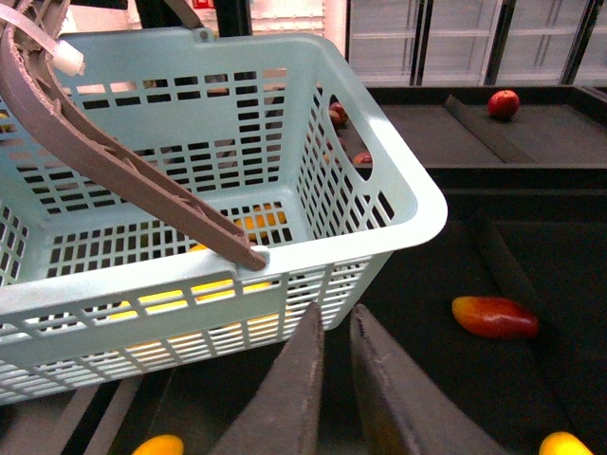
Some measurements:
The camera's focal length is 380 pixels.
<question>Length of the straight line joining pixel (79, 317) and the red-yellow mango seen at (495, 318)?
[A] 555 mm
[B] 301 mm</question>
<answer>A</answer>
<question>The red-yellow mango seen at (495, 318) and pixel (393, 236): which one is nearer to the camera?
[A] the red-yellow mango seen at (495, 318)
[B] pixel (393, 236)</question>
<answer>B</answer>
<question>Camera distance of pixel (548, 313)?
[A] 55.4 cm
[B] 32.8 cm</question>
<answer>A</answer>
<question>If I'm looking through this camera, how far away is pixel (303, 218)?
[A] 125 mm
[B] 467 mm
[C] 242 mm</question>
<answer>B</answer>
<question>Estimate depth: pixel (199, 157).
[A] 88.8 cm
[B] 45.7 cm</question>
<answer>B</answer>
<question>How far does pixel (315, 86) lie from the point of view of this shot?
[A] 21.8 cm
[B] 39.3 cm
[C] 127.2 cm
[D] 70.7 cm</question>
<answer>B</answer>
